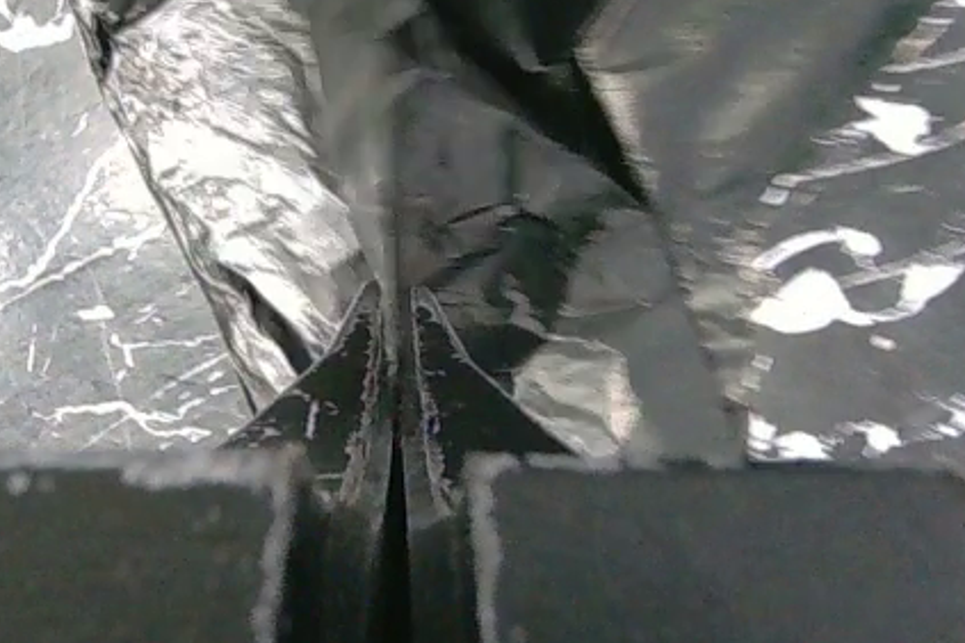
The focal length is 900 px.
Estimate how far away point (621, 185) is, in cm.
21.0
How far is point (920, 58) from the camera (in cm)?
19.8
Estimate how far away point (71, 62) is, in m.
0.21
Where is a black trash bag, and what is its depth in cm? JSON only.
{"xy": [566, 121], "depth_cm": 20.3}
